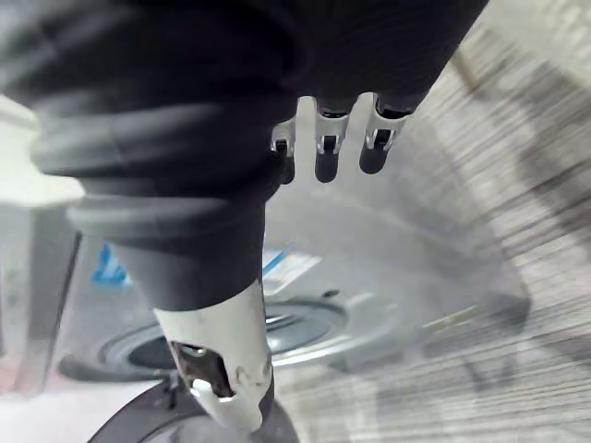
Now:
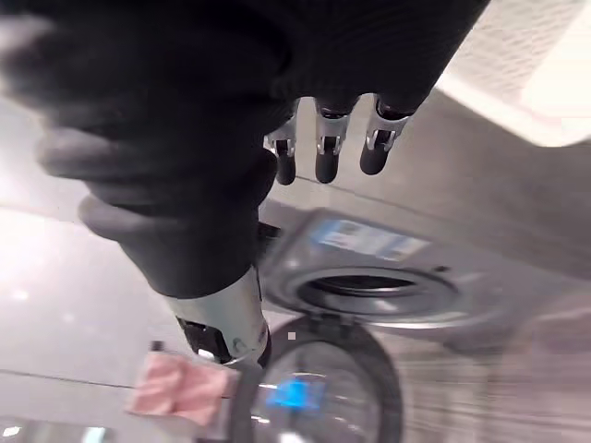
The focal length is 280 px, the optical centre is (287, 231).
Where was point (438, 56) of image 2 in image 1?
on the gripper
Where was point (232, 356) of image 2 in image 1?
on the gripper
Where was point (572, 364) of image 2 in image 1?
[454, 365]
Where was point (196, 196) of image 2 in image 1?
on the gripper
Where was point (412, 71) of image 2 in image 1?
on the gripper
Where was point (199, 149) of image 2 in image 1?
on the gripper
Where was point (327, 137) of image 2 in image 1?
on the gripper
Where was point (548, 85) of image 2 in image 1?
hidden
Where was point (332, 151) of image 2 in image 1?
on the gripper
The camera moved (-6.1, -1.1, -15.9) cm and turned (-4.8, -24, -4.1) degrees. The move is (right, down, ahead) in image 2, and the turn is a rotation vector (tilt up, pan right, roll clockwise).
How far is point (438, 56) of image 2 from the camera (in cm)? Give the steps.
Same point in image 1: it moves with the camera, so can't triangulate
Estimated depth ≈ 6.7 cm
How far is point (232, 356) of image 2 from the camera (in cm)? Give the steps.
Same point in image 1: it moves with the camera, so can't triangulate
Estimated depth ≈ 14.7 cm
